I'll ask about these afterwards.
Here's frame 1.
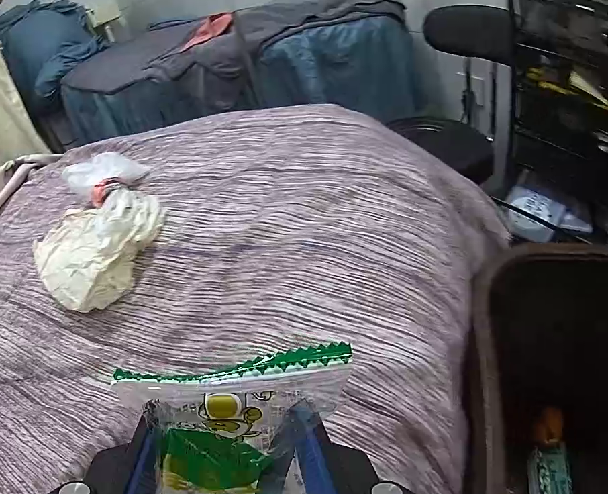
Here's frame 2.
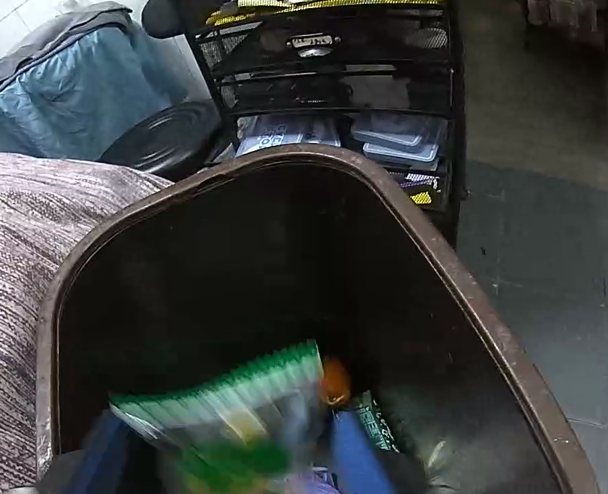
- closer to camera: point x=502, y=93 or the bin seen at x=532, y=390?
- the bin seen at x=532, y=390
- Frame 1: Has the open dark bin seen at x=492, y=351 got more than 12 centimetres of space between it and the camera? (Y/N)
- Y
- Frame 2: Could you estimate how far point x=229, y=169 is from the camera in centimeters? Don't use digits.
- twenty-five centimetres
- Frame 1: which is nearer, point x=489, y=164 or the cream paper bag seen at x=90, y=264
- the cream paper bag seen at x=90, y=264
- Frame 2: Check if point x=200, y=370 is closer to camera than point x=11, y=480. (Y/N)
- N
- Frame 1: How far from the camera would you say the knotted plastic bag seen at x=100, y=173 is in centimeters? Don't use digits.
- thirty-seven centimetres
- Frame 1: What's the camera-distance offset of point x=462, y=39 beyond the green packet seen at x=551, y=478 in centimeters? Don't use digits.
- forty-six centimetres
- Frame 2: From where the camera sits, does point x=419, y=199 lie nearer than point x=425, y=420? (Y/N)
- N
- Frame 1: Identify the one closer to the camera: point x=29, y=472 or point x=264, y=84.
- point x=29, y=472
